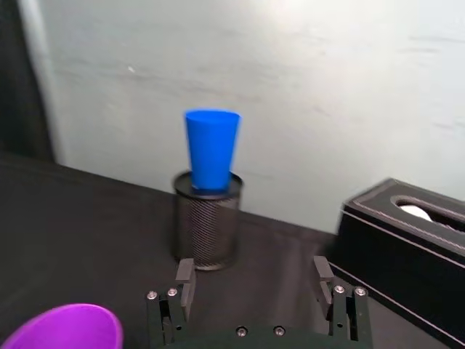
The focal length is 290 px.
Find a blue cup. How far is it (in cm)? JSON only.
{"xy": [212, 129], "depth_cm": 28.2}
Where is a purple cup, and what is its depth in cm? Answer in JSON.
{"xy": [71, 326], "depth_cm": 19.2}
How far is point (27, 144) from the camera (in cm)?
85.7
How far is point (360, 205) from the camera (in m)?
0.31
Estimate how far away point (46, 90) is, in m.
0.91
